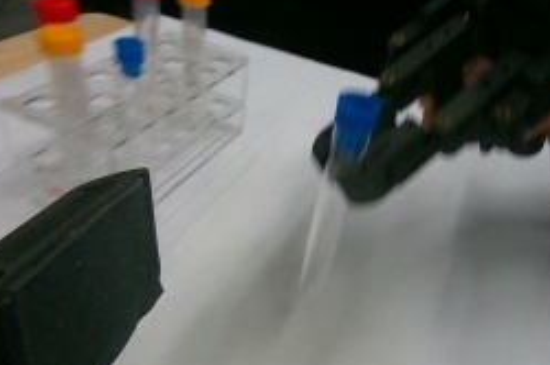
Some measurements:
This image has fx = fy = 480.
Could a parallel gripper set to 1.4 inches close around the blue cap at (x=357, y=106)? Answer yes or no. yes
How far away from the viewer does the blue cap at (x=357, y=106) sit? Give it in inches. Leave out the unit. 7.1
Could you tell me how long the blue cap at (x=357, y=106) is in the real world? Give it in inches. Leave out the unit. 0.9
